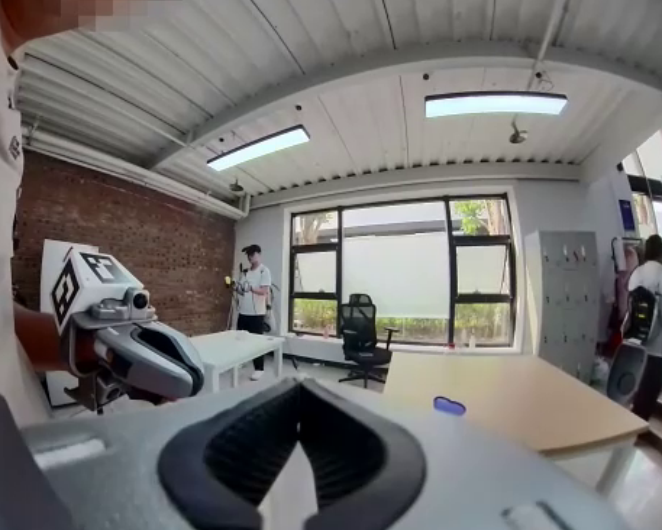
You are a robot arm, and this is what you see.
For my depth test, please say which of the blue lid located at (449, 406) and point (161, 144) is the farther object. Point (161, 144)
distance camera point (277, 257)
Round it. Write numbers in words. Three hundred eighty-three centimetres
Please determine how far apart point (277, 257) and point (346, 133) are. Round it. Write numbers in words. Two hundred thirty-five centimetres
